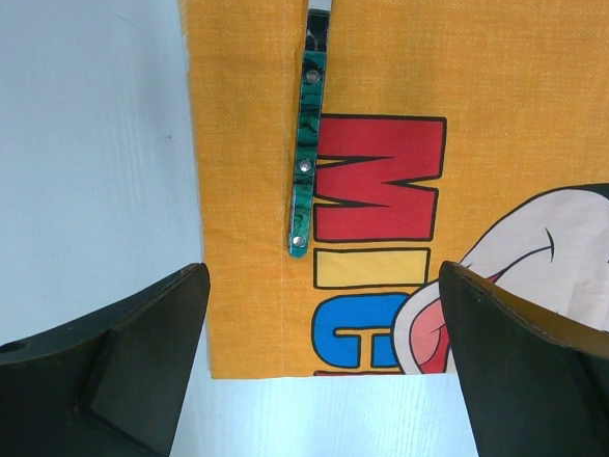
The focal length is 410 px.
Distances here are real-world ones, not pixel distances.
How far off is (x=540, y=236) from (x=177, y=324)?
0.229 metres

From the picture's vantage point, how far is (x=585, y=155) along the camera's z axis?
232 millimetres

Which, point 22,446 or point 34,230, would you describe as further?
point 34,230

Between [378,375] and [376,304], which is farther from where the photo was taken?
[378,375]

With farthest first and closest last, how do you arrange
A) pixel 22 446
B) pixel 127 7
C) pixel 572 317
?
pixel 572 317
pixel 127 7
pixel 22 446

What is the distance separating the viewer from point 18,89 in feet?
0.690

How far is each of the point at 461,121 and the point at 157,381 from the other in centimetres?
19.7

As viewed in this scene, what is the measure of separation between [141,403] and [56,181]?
17.7 centimetres

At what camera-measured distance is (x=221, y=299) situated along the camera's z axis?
0.842ft

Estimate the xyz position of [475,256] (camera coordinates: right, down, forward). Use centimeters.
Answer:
(10.9, 1.7, 25.3)

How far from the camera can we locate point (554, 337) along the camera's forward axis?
0.078 meters

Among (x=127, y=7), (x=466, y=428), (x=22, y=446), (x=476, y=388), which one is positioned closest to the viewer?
(x=22, y=446)

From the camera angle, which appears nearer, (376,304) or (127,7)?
(127,7)

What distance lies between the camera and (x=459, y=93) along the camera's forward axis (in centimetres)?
21.7

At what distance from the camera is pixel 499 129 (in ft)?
0.729

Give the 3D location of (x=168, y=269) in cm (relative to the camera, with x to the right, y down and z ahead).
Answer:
(-8.3, 2.5, 25.1)

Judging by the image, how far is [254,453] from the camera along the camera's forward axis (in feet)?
1.021

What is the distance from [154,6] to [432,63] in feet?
0.472

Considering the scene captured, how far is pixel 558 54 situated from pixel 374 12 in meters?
0.103

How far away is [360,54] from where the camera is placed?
0.677 ft

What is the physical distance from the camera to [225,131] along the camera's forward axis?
0.218m

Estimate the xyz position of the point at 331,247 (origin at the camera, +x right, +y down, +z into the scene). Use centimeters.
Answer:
(1.6, 1.2, 24.7)

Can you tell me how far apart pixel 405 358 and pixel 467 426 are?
0.298ft
